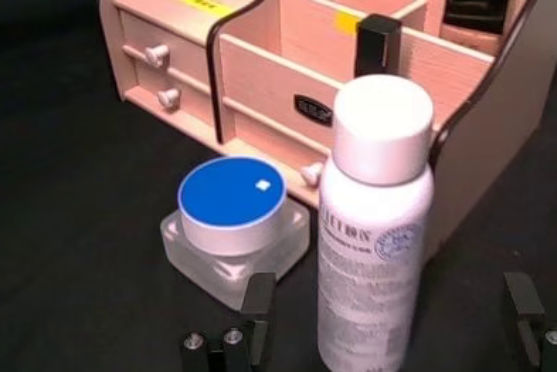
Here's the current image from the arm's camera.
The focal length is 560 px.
Am I right that the white cap at pixel column 381, row 112 is wider than 0.71 in? True or false?
Answer:
True
